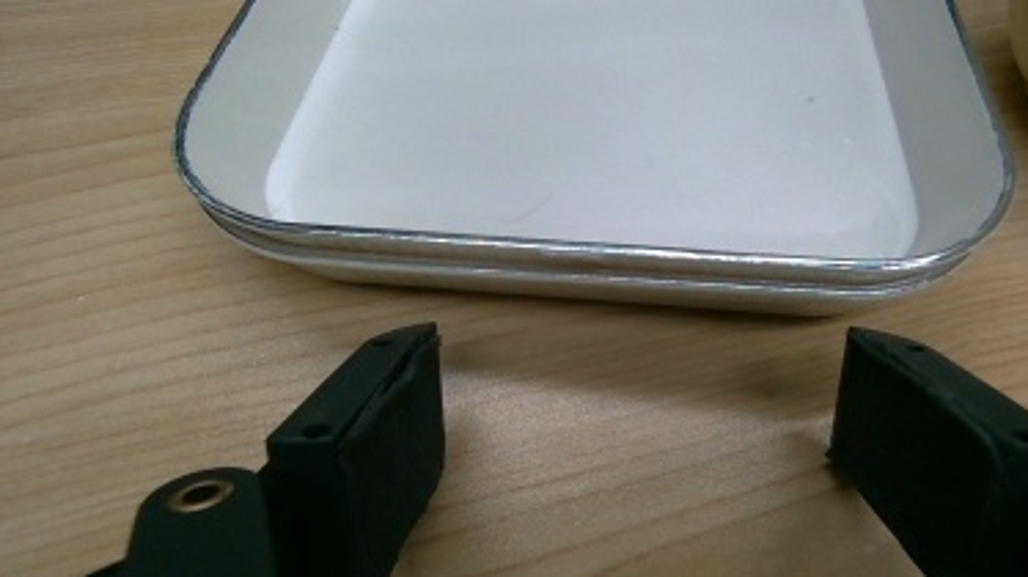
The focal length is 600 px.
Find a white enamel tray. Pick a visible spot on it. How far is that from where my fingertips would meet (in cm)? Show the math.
Where the fingertips would meet: pixel (634, 369), depth ~ 11.4 cm
White enamel tray: pixel (735, 155), depth ~ 13.3 cm
Ahead = object depth - fingertip depth = 13.3 - 11.4 = 1.9 cm
Right of the fingertips ~ 2.4 cm
Down from the fingertips ~ -4.6 cm
Distance = sqrt(ahead**2 + right**2 + down**2) = sqrt(1.9**2 + 2.4**2 + (-4.6)**2) = 5.5 cm
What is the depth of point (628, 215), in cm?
12.4
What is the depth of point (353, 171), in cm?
13.0
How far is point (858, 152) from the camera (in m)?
0.133
